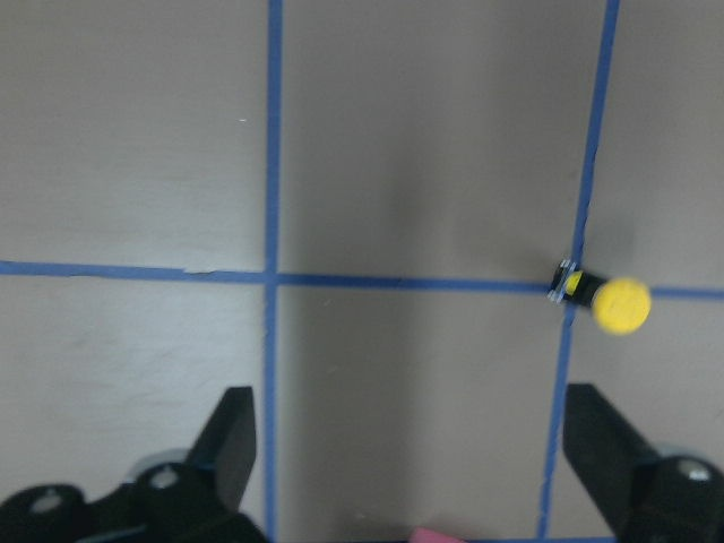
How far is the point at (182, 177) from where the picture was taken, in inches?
16.8 in
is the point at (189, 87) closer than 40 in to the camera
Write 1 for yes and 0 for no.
1
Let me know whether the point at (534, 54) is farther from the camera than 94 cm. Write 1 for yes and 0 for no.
0
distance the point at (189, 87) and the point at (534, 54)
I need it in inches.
10.9 in
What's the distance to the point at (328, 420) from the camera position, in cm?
46.2 cm
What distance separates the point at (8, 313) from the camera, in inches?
17.5 in
